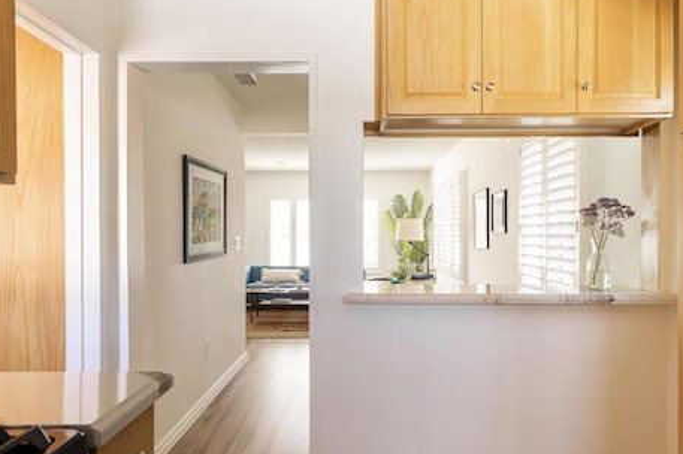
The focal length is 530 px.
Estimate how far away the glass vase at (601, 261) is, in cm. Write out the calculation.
Endpoints: (592, 239), (594, 290)
Physical span ≈ 24.0 cm
Apparent span = √((594 − 592)² + (290 − 239)²) = 51 px
Distance from the camera = focal length × physical span / apparent span = 530 × 24.0 / 51 = 249.4 cm
